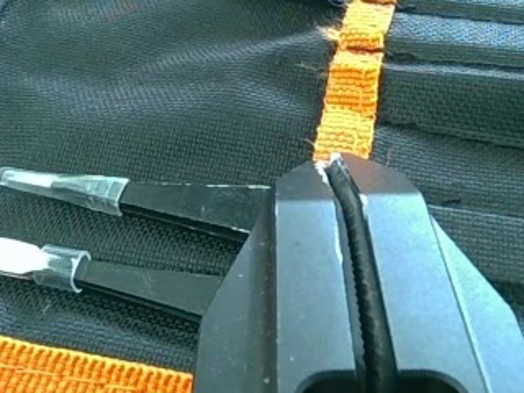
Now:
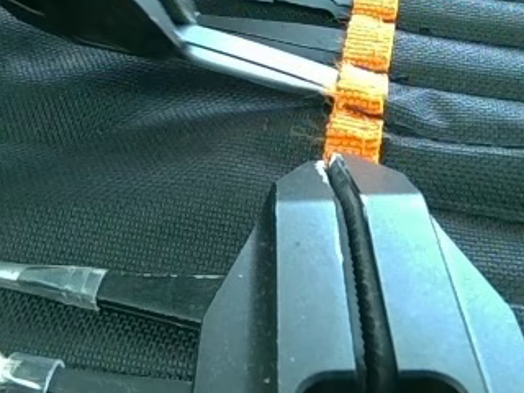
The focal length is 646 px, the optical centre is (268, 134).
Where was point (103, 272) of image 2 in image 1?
[126, 181]
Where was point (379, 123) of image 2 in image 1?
[379, 55]
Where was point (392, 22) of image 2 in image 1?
out of view
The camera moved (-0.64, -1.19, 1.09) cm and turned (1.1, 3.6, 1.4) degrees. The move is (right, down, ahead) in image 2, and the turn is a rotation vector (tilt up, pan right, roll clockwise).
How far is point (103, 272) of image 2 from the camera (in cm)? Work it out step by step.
In image 1: (126, 181)
Lens distortion: small
Corrected for the turn = (126, 181) rotated by (-1.1, -3.6, -1.4) degrees = (84, 198)
Parallax in y = 198 - 272 = -74 px
Pixels from centre = 198 - 134 = 64 px
Depth = (focal length * move down - pixels from centre * move ahead) / parallax = (646 * (-1.19) - 64 * 1.09) / (-74) = (-768.74 - 69.76) / (-74) = -838.5 / (-74) = 11.3 cm
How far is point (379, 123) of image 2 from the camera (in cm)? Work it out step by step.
In image 1: (379, 55)
Lens distortion: small
Corrected for the turn = (379, 55) rotated by (-1.1, -3.6, -1.4) degrees = (336, 66)
Parallax in y = 66 - 123 = -57 px
Pixels from centre = 66 - 134 = -68 px
Depth = (focal length * move down - pixels from centre * move ahead) / parallax = (646 * (-1.19) - (-68) * 1.09) / (-57) = (-768.74 - (-74.12)) / (-57) = -694.62 / (-57) = 12.2 cm
